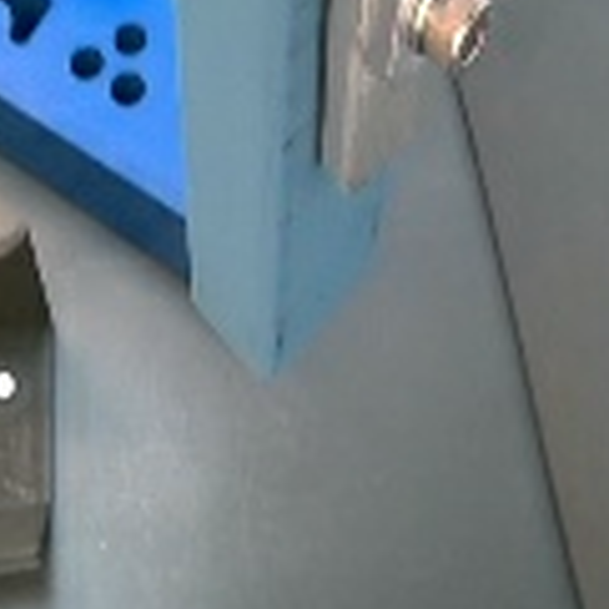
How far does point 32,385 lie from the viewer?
0.394 m

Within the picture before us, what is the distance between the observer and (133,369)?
410 millimetres

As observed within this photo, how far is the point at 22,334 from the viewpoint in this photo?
0.403 m

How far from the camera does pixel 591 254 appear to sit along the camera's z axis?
0.414 m

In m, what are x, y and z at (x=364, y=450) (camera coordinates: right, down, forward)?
(0.030, 0.055, 0.409)

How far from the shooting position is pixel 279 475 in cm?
39.9

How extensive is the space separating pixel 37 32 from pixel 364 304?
0.213 metres

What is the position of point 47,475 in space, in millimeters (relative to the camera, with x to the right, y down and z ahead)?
(-124, 62, 379)

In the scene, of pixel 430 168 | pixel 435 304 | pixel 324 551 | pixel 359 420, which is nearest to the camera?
pixel 324 551

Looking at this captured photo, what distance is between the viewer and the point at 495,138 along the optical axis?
0.470m

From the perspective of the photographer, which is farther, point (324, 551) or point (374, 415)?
point (374, 415)

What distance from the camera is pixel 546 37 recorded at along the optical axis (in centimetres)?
45.5

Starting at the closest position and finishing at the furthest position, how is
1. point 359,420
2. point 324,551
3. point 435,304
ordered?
point 324,551 < point 359,420 < point 435,304

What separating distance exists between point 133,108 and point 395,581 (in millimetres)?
223

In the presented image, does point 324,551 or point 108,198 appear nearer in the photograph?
point 324,551

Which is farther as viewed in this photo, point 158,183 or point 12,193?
point 12,193

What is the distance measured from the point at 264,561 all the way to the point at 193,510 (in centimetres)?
3.9

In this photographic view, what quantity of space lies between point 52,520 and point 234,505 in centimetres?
8.8

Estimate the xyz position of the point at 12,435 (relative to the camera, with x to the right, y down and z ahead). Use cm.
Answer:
(-14.4, 4.8, 38.3)

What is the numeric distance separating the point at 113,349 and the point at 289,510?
0.366 ft

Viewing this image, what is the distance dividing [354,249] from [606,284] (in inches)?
10.65

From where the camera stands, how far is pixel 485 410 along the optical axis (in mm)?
425

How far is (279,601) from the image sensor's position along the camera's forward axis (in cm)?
37.8
